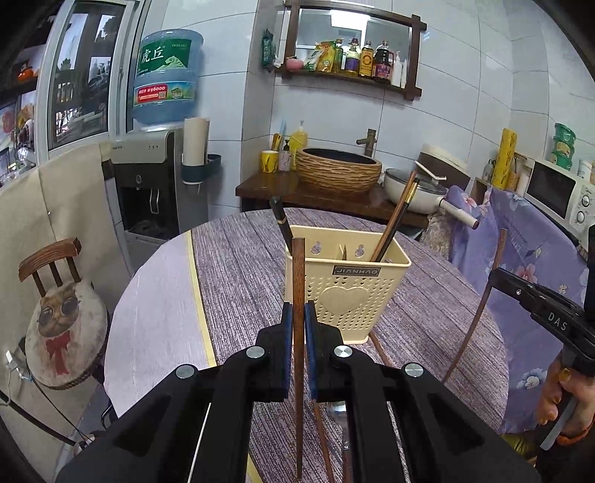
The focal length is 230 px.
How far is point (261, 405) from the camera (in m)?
0.22
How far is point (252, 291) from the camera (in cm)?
38.7
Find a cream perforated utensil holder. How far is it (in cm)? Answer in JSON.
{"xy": [350, 301], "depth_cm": 26.0}
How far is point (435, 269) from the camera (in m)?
0.51
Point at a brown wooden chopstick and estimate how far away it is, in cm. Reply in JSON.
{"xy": [298, 275], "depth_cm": 11.1}
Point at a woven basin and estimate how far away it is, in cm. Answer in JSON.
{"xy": [338, 171], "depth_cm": 80.4}
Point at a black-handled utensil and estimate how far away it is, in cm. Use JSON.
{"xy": [281, 223], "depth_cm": 19.1}
